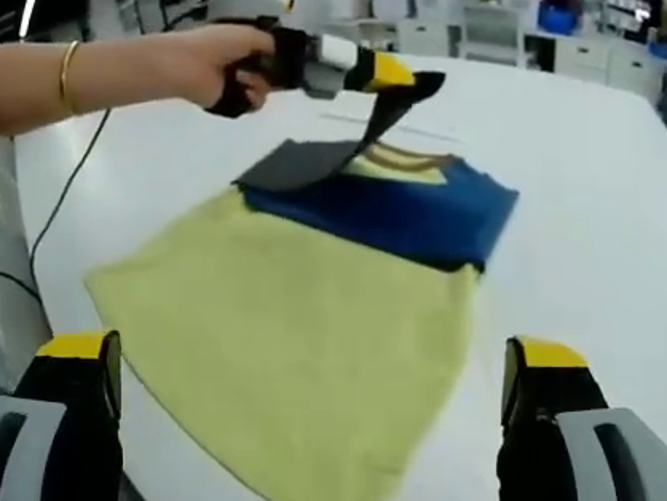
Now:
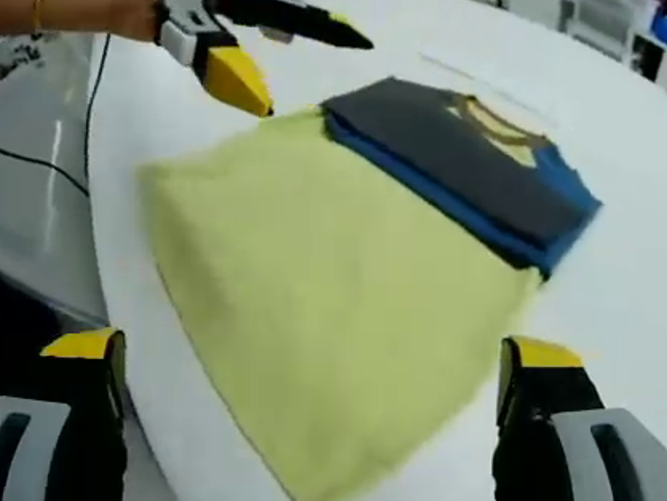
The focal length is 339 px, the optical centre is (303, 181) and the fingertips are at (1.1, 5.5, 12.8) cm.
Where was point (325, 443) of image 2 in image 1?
[332, 475]
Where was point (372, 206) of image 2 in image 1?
[305, 257]
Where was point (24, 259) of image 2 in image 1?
out of view
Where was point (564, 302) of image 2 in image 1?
[505, 289]
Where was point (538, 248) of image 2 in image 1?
[467, 250]
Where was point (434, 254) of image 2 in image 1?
[371, 283]
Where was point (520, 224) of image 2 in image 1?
[445, 235]
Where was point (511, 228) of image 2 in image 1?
[437, 242]
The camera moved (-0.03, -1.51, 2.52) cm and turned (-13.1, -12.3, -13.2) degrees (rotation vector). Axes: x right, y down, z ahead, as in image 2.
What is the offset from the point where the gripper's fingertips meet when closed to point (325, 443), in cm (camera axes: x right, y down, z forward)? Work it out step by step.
Match in image 1: (332, 475)
Lens distortion: too large to triangulate
Estimated depth ≈ 15.5 cm
Right of the camera ≈ 1.3 cm
Down from the camera ≈ 15.4 cm
From the fingertips = (right, down, depth) - fingertips = (1.3, 15.4, 15.5) - (1.1, 5.5, 12.8) = (0.2, 9.9, 2.7) cm
Would the fingertips close on that exact spot? no
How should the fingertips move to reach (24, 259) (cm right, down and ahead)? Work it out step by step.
Match in image 1: out of view, so can't triangulate
Estimated depth ≈ 20.0 cm
Right of the camera ≈ -22.7 cm
Down from the camera ≈ 6.3 cm
From the fingertips = (right, down, depth) - fingertips = (-22.7, 6.3, 20.0) - (1.1, 5.5, 12.8) = (-23.8, 0.8, 7.2) cm
Would the fingertips close on that exact spot? no
